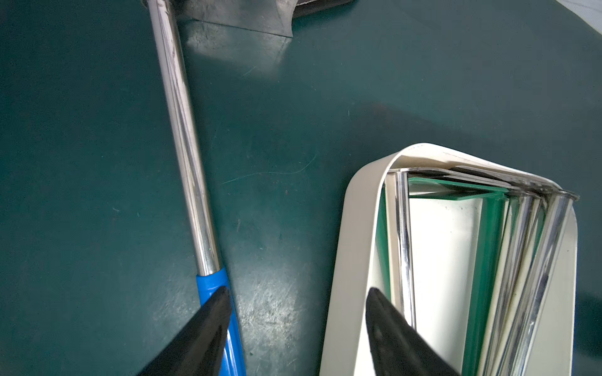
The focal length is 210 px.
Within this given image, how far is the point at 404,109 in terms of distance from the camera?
26.6 cm

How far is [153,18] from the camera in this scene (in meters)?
0.183

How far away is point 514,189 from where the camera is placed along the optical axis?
0.226 m

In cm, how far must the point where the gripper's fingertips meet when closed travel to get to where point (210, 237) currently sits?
12.0

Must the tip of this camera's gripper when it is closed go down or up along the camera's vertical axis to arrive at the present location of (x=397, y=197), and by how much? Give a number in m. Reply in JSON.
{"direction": "up", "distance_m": 0.038}

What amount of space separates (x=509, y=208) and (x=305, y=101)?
26.3cm

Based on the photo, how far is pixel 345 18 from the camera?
25.3cm

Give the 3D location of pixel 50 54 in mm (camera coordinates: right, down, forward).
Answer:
(-216, -105, 182)

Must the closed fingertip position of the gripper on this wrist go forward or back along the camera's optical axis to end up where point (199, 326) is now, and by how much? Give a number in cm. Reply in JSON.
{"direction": "back", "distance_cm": 2.1}

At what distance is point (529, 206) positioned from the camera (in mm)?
229

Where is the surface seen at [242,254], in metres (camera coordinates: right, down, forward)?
(-0.056, 0.067, 0.211)

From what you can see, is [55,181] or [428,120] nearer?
[55,181]

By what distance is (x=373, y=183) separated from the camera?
177mm

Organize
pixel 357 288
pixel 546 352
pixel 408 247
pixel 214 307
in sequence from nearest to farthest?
1. pixel 214 307
2. pixel 357 288
3. pixel 408 247
4. pixel 546 352

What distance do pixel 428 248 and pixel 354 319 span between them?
0.497 ft

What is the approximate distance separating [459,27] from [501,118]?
137 millimetres

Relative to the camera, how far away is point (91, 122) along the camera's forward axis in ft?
0.613

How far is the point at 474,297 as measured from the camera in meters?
0.258

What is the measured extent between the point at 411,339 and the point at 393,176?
6.04 inches

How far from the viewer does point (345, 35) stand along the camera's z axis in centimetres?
25.2

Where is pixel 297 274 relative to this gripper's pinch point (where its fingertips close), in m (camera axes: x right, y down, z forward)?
(-0.002, 0.039, 0.128)

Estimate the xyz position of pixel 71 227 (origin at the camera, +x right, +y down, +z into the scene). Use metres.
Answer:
(-0.194, 0.035, 0.179)

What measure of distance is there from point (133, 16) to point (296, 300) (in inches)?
12.06

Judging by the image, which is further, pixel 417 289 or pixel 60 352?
pixel 417 289

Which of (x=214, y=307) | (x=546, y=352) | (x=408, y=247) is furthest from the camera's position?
(x=546, y=352)

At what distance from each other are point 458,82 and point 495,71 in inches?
2.95

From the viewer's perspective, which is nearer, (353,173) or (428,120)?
(353,173)
